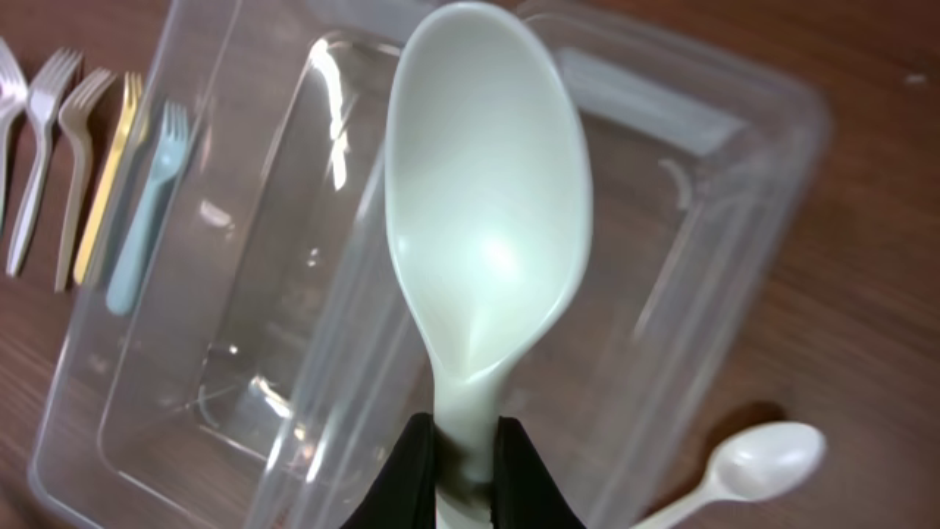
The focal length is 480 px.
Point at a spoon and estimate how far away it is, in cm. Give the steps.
Pixel: (488, 169)
Edge pixels: (392, 261), (585, 261)
Span in the image = 585 - 392 = 193 px
Actual span: about 4.6 cm
Depth = focal length * actual span / span in the image = 480 * 4.6 / 193 = 11.4 cm
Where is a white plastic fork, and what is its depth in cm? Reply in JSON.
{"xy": [50, 83], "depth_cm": 35.4}
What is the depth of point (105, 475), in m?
0.350
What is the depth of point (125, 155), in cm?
34.6
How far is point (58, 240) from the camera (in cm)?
35.8
